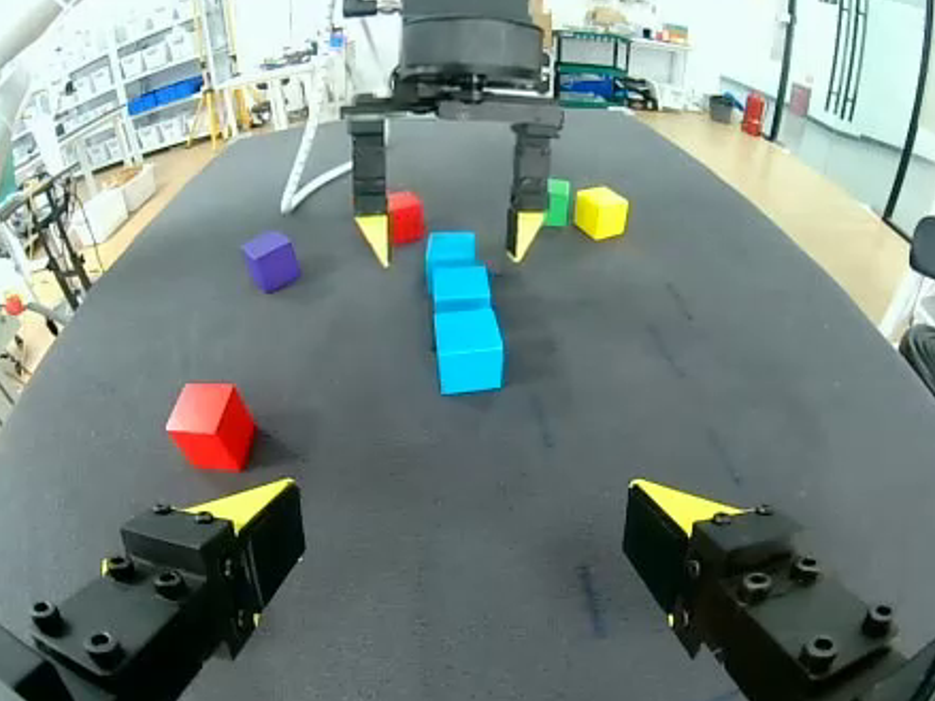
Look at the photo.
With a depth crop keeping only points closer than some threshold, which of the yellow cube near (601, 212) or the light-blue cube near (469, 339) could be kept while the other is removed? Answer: the light-blue cube
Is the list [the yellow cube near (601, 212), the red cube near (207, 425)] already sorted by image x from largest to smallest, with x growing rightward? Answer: yes
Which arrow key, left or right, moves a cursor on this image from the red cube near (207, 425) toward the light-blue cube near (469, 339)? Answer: right
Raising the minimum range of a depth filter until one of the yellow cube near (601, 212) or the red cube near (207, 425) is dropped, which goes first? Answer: the red cube
